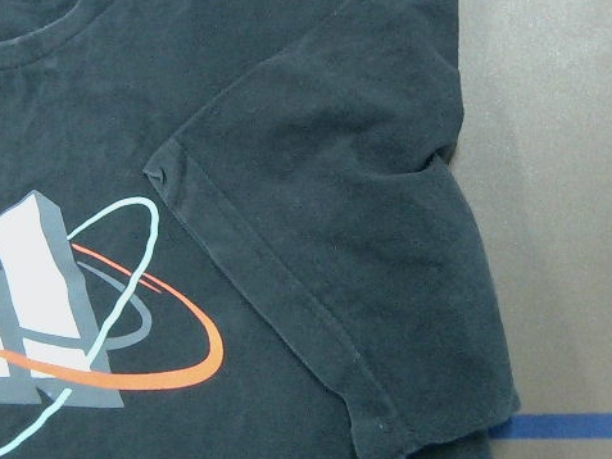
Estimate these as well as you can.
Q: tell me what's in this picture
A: a dark t-shirt with a colorful printed graphic lies on a pale surface with its short sleeve folded inward, and there's a blue stripe near the bottom right.
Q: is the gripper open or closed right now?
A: i can't tell, since no part of the gripper is visible in this photo.
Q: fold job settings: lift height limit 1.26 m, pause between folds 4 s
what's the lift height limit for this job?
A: the lift height limit is 1.26 m.
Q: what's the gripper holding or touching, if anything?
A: nothing that can be seen; no gripper in view
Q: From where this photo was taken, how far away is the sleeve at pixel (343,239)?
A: 26.6 centimetres or so.
